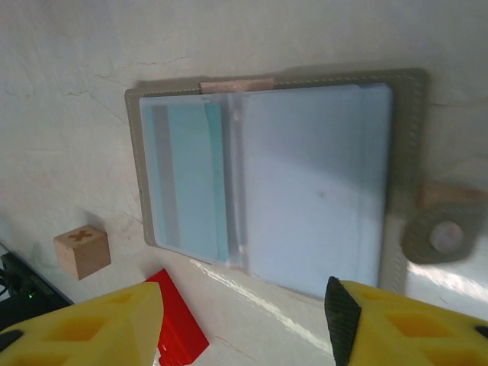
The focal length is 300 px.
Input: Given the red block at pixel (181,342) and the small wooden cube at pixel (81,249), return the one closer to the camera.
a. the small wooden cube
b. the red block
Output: b
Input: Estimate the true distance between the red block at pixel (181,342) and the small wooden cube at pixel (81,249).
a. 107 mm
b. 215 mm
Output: a
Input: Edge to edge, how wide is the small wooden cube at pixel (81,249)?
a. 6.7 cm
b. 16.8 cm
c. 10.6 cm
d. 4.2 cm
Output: d
